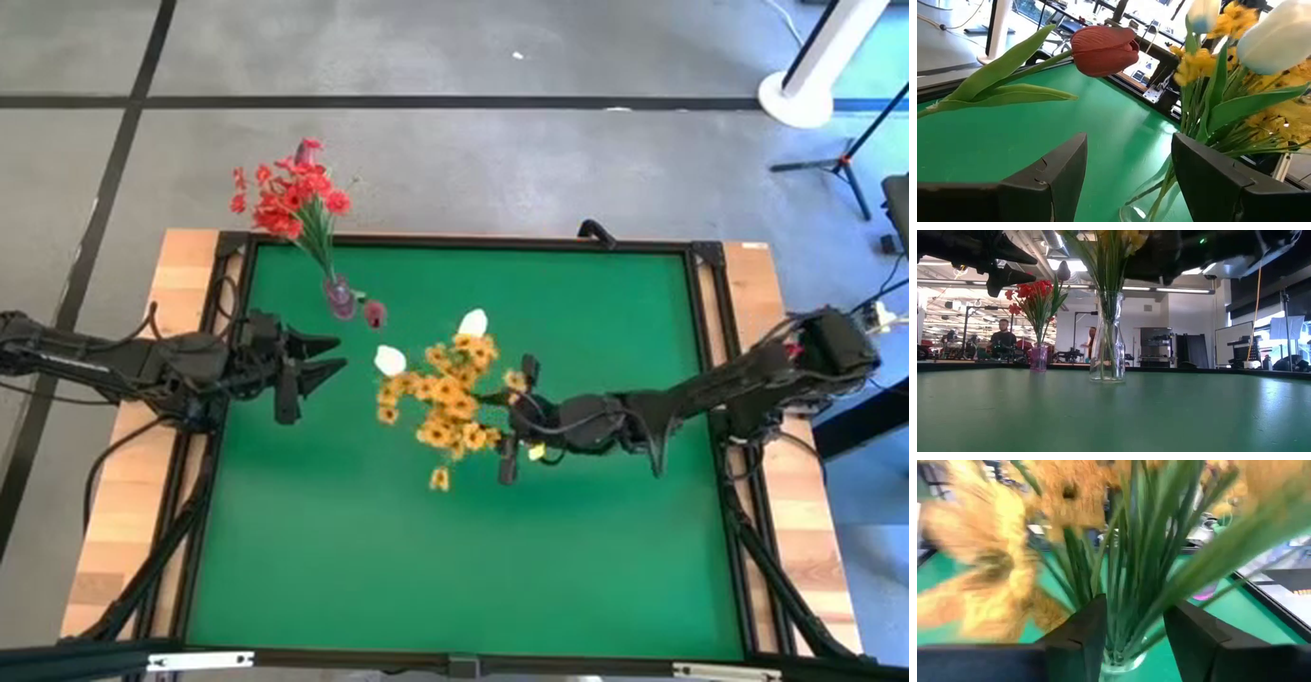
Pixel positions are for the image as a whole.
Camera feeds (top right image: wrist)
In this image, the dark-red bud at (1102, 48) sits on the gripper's left.
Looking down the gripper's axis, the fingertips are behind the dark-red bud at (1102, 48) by 3.5 centimetres.
